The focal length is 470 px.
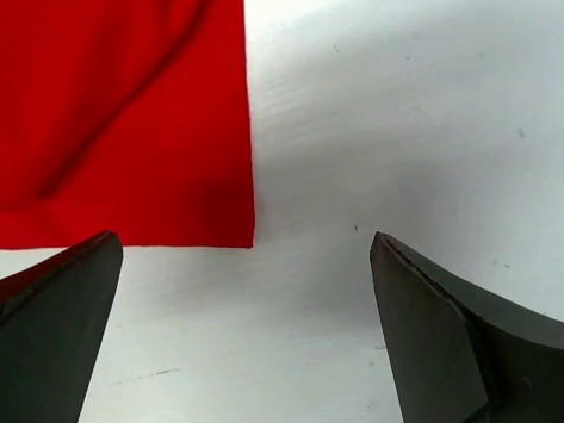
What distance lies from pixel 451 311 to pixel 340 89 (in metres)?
0.113

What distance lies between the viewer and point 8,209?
182 millimetres

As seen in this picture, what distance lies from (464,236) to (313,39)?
10.5 centimetres

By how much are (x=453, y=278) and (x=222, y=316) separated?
14.0cm

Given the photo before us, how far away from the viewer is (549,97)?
180 millimetres

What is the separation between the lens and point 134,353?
0.235 meters

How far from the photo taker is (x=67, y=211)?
203mm

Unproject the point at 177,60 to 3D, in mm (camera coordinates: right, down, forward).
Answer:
(-41, -59, 177)

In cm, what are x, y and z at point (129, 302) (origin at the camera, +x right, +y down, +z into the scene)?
(-7.4, 4.3, 22.3)

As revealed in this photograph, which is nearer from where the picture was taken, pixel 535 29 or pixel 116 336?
pixel 535 29

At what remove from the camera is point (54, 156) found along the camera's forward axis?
177 millimetres

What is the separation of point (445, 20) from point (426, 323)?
119 mm

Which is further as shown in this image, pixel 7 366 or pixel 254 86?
pixel 254 86

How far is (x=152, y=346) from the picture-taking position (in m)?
0.233

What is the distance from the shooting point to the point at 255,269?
21.4cm

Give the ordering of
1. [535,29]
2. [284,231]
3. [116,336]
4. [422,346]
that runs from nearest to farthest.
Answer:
[422,346] < [535,29] < [284,231] < [116,336]

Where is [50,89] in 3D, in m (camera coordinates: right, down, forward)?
(-0.089, -0.047, 0.174)

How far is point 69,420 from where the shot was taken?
0.113 m

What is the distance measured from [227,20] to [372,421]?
8.16 inches

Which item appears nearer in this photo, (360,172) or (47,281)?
(47,281)

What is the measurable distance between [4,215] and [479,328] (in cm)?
20.2

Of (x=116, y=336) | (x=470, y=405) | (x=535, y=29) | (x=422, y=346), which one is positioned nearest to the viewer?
(x=470, y=405)

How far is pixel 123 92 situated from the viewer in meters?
0.177
